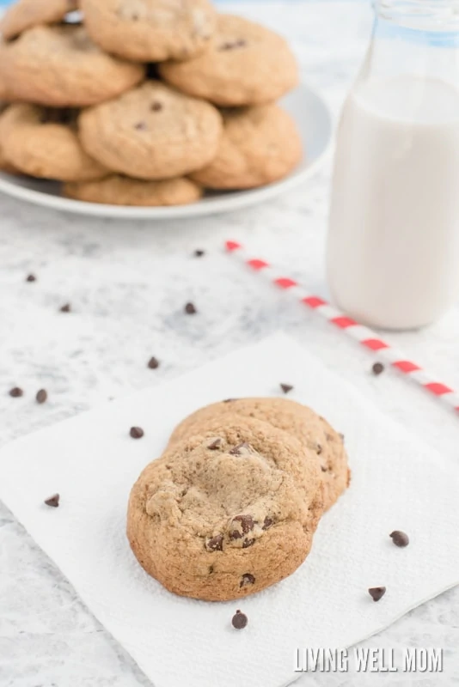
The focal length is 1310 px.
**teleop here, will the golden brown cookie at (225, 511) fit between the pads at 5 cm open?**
no

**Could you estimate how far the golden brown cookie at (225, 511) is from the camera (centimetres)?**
roughly 47.4 cm

